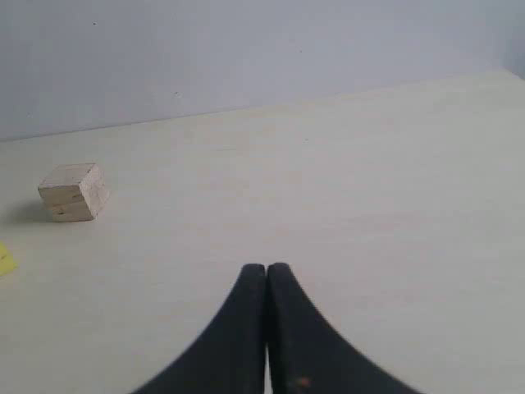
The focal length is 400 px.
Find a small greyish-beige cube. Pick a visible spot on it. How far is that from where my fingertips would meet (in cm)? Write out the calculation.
Where the fingertips would meet: pixel (266, 295), depth ≈ 12.0 cm
Small greyish-beige cube: pixel (74, 192), depth ≈ 44.5 cm
Ahead = object depth - fingertip depth = 44.5 - 12.0 = 32.5 cm
Right of the fingertips ≈ -20.6 cm
Down from the fingertips ≈ -2.2 cm
Total distance = sqrt(ahead^2 + right^2 + down^2) = sqrt(32.5^2 + (-20.6)^2 + (-2.2)^2) = 38.5 cm
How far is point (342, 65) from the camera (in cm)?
65.6
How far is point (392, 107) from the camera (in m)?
0.617
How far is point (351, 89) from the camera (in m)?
0.681
